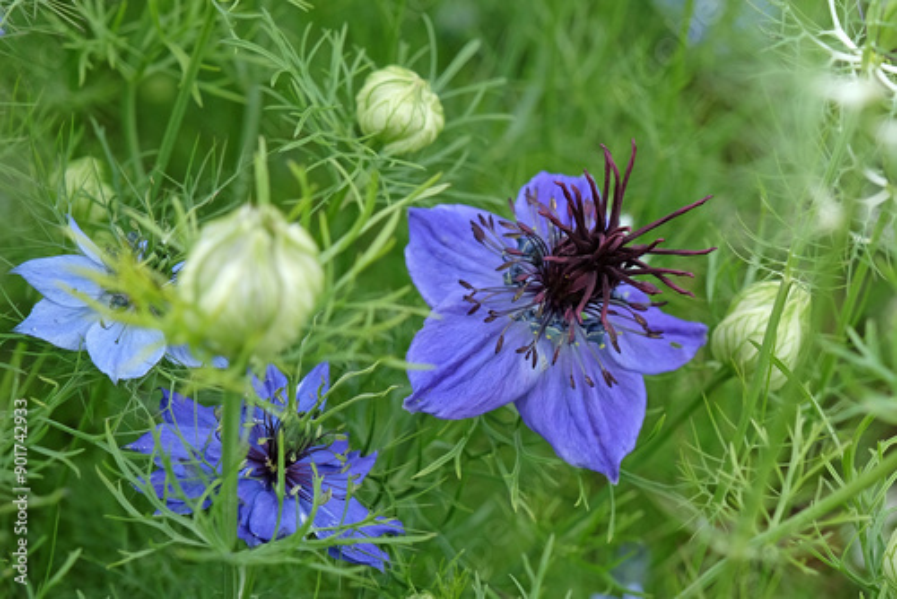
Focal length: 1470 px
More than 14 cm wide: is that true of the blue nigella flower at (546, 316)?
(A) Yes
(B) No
(B) No
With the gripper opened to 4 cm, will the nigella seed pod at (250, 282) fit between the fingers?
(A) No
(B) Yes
(B) Yes
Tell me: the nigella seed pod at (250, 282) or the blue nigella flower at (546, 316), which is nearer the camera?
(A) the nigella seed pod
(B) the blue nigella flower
(A) the nigella seed pod
